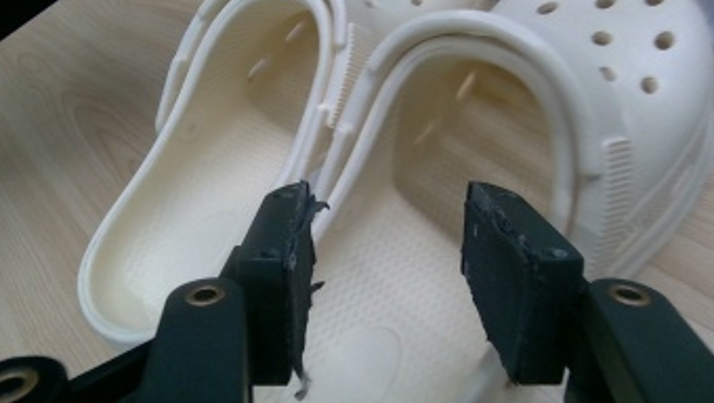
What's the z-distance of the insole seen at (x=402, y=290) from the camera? About 19.9 cm from the camera.
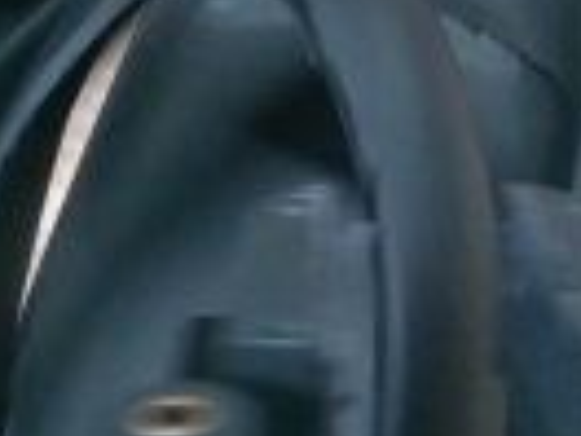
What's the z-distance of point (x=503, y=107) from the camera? About 19.1 cm from the camera.
